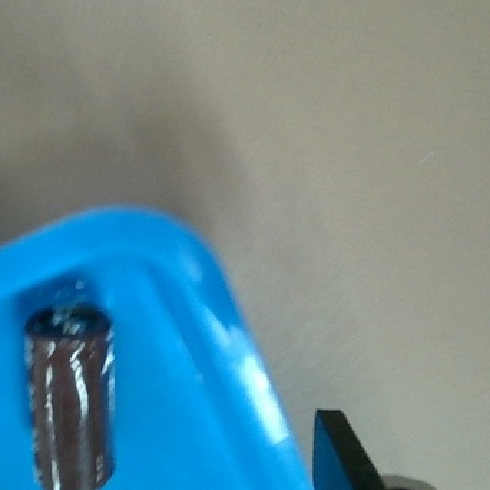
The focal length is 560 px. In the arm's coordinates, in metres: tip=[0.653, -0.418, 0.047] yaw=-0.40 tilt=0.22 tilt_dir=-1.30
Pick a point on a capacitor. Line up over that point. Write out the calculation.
Capacitor: at (69, 401)
Where the gripper would land: (140, 362)
Error right in the image ≈ -0.024 m
Error up in the image ≈ 0.008 m, ignoring height (the point only appears below the landing spot because of the viewpoint)
Image right, in the arm's axes = (cos(yaw), sin(yaw)) = (cos(-0.40), sin(-0.40)) = (0.921, -0.389)
Image up, in the arm's axes = (-sin(yaw), cos(yaw)) = (0.389, 0.921)
Move = error right × image right + error up × image up = -0.024 × (0.921, -0.389) + 0.008 × (0.389, 0.921) = (-0.019, 0.017) m
Target = tip + move = (0.653, -0.418) + (-0.019, 0.017) = (0.634, -0.401) m
Distance to move = √((-0.019)² + 0.017²) = 0.025 m
Already lined up (within 0.02 m)? 0.025 ≥ 0.02, so no
